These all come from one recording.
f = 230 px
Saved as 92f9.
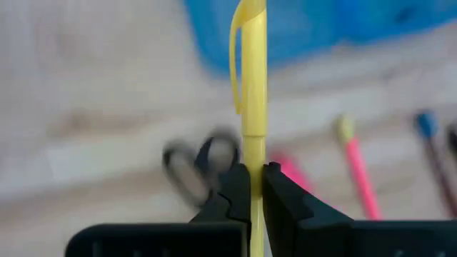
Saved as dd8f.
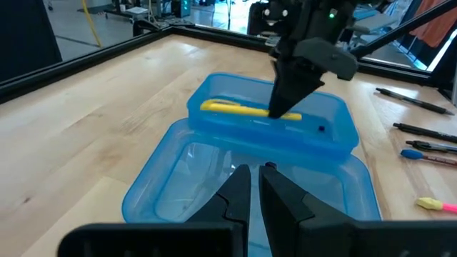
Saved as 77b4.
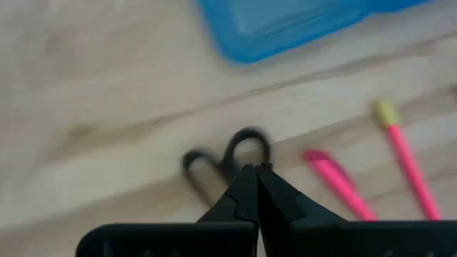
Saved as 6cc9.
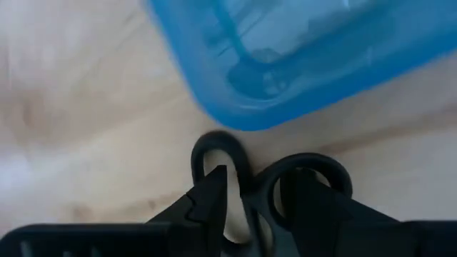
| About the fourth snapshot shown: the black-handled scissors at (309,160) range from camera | 8.3 cm |
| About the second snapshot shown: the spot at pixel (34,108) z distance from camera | 32.6 cm |
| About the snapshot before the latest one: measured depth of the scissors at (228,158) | 17.8 cm |
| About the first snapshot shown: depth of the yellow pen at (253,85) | 9.4 cm |
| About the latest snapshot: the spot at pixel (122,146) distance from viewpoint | 11.3 cm |
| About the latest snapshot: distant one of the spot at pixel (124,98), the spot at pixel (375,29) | The spot at pixel (124,98) |
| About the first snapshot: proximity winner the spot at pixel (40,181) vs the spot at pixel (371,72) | The spot at pixel (40,181) |
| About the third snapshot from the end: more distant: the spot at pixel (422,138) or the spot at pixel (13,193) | The spot at pixel (422,138) |
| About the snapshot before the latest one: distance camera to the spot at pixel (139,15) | 19.3 cm |
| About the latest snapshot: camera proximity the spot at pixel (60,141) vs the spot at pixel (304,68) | The spot at pixel (304,68) |
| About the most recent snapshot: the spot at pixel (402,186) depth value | 7.8 cm |
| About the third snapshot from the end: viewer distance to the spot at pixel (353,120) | 39.7 cm |
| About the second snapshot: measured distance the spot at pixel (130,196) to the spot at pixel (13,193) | 11.0 cm |
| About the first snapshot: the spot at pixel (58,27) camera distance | 21.7 cm |
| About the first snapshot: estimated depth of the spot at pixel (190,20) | 22.9 cm |
